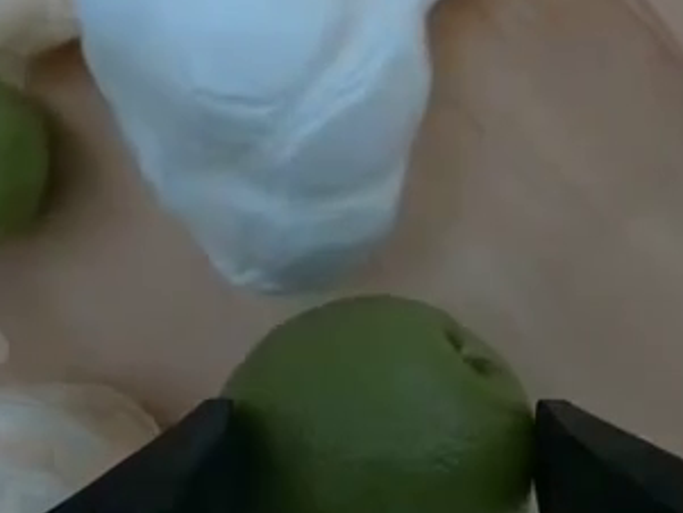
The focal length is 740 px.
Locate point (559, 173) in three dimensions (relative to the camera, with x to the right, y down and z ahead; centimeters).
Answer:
(3.5, -1.3, 12.2)

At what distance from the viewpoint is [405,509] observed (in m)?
0.092

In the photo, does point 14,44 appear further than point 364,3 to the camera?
Yes

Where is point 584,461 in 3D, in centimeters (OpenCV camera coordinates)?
(2.9, 2.5, 8.7)

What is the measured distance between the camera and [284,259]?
0.349 ft

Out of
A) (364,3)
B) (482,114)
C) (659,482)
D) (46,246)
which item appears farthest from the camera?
(46,246)

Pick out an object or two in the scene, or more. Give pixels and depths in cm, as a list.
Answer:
- big white garlic bulb [262,85]: 9.4 cm
- round green fruit [380,461]: 9.2 cm

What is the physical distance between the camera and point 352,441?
0.092m

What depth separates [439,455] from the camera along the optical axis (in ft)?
0.305

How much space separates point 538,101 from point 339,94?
0.136 ft

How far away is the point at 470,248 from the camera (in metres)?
0.125

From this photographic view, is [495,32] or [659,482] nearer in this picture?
[659,482]

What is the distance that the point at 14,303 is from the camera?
0.148m

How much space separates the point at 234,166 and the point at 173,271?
46 millimetres

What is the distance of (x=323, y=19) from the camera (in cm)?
9.7

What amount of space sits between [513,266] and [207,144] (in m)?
0.055

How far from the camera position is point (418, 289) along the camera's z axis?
12.7 cm

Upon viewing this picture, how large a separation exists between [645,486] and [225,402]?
54 millimetres
